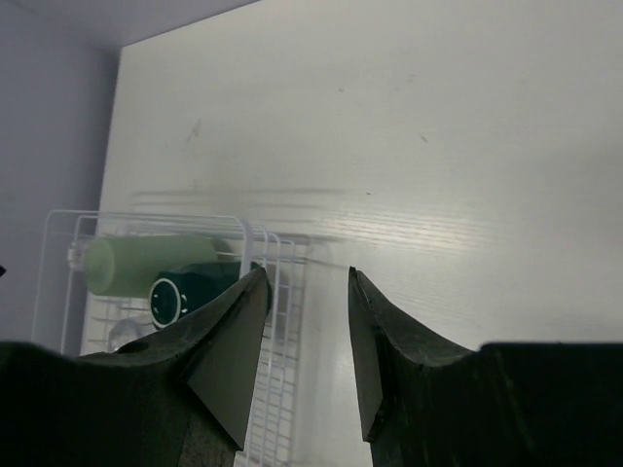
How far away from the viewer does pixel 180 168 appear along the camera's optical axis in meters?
0.578

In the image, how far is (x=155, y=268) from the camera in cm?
41.2

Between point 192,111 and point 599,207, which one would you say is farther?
point 192,111

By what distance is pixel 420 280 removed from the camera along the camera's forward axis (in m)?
0.366

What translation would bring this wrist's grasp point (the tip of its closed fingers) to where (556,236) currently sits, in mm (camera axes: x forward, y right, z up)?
(159, 198, 14)

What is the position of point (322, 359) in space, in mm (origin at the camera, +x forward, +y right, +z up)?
(415, 4, -140)

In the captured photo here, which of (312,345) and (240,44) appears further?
(240,44)

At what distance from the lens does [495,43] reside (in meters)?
0.348

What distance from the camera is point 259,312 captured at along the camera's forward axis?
137 mm

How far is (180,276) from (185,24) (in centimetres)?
45.7

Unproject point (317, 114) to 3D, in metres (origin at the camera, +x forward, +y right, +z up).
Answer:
(0.450, -0.002, 0.138)

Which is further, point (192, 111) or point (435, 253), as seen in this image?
point (192, 111)

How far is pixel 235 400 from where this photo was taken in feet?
0.326

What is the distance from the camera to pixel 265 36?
0.509m

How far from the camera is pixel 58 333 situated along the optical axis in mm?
692

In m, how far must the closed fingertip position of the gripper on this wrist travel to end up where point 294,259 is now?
0.300

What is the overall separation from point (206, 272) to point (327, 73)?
266 mm

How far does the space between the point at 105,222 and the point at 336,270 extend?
0.486 meters

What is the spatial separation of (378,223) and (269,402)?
247 mm

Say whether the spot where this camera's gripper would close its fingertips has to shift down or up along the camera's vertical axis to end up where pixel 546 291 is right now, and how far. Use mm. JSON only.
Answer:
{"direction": "down", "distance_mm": 31}

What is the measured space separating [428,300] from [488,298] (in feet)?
0.172

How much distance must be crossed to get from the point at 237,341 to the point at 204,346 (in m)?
0.025

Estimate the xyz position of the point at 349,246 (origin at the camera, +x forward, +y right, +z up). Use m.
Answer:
(0.410, 0.033, -0.017)

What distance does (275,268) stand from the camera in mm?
461

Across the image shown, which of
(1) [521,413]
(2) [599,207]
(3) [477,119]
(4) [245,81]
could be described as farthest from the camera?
(4) [245,81]

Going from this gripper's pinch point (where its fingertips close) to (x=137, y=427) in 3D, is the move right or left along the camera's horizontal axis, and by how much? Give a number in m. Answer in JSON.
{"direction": "left", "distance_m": 0.021}

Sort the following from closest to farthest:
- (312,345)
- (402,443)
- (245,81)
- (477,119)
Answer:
(402,443) → (477,119) → (312,345) → (245,81)
